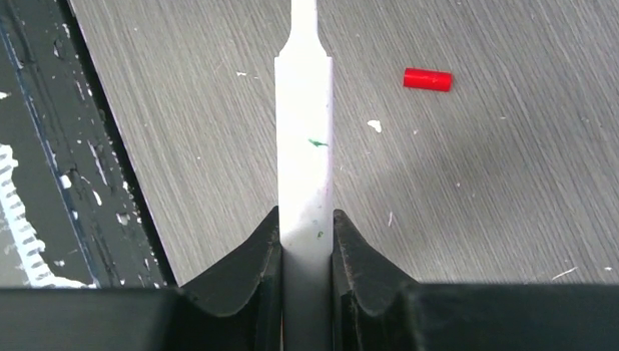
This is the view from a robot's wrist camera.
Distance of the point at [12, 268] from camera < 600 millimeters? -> yep
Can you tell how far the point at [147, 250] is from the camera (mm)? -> It's roughly 350 millimeters from the lens.
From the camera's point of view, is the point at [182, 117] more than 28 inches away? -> nope
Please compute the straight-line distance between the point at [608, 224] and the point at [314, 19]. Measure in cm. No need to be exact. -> The distance is about 26 centimeters.
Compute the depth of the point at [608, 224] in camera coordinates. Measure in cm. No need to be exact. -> Its depth is about 26 centimeters.
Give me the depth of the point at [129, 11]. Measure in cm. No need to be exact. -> Approximately 34 centimeters.
